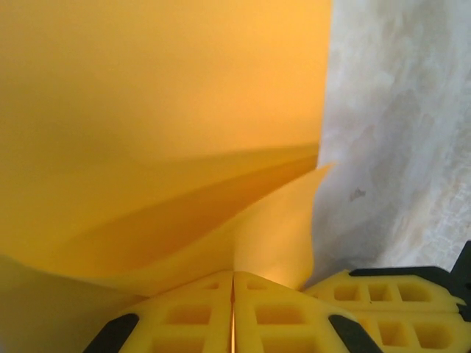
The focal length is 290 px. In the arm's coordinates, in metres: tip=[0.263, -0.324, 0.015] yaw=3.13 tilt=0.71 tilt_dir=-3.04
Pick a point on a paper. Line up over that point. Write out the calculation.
Paper: at (162, 111)
Going straight down, the gripper lands at: (231, 282)
Error right in the picture ≈ -0.019 m
Error up in the picture ≈ 0.057 m
Picture right, in the arm's axes = (cos(yaw), sin(yaw)) = (cos(3.13), sin(3.13)) = (-1.000, 0.012)
Picture up, in the arm's axes = (-sin(yaw), cos(yaw)) = (-0.012, -1.000)
Move = error right × picture right + error up × picture up = -0.019 × (-1.000, 0.012) + 0.057 × (-0.012, -1.000) = (0.018, -0.057) m
Goal = tip + move = (0.263, -0.324) + (0.018, -0.057) = (0.281, -0.381) m
Length of the move = √(0.018² + (-0.057)²) = 0.060 m
Lined up before the move (within 0.02 m)? 0.060 ≥ 0.02, so no
